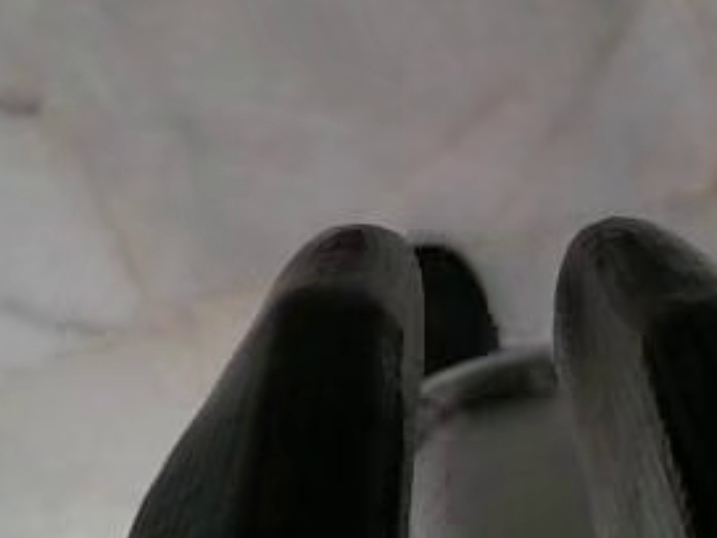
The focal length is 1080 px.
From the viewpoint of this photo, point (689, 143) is 64.5 cm away.
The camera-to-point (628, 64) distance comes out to 64.6 cm.
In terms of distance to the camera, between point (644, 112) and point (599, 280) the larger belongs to point (644, 112).
